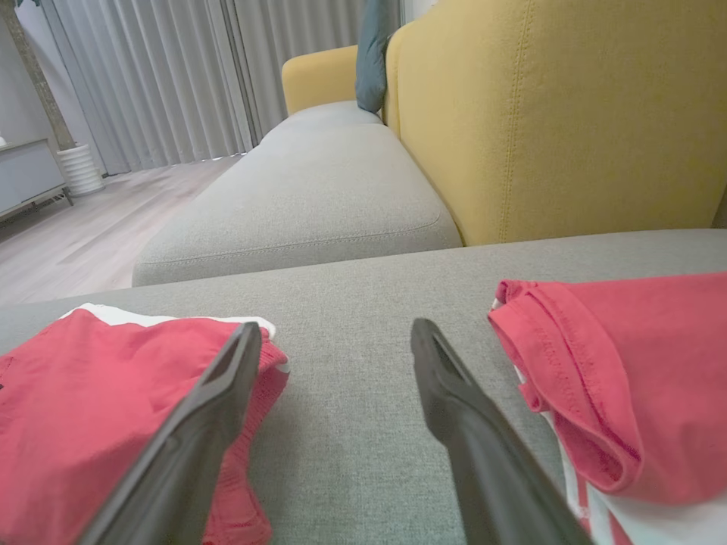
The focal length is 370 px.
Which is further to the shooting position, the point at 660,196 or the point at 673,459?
the point at 660,196

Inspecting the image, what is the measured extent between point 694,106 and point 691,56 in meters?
0.05

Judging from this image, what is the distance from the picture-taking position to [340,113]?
192.5cm

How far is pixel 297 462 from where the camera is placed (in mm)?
181

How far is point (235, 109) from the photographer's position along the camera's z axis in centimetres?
340.9

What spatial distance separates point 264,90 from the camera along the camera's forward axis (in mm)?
3391

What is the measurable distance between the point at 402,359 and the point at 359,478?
8.5 centimetres

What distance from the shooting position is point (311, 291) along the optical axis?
34.2cm

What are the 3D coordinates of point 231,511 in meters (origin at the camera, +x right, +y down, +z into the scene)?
(-0.054, 0.099, 0.142)

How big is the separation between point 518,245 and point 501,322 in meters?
0.22

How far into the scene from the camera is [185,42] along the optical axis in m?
3.17

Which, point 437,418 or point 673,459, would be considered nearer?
point 437,418

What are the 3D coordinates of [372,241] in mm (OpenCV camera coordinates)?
(12, -46, 572)

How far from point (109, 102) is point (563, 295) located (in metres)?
4.29

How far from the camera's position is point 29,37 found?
2.77 meters

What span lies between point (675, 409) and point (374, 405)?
0.13 meters

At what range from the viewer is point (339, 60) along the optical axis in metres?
2.50

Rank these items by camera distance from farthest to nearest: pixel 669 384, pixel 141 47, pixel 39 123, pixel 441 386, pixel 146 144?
pixel 146 144, pixel 141 47, pixel 39 123, pixel 669 384, pixel 441 386

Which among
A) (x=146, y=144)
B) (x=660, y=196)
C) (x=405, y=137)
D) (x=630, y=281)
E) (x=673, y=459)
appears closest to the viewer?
(x=673, y=459)

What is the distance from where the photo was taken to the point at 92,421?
152mm

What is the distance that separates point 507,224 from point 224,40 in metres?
3.52

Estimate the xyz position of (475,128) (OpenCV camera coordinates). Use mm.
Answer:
(151, -196, 540)

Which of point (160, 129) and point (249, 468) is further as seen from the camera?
point (160, 129)
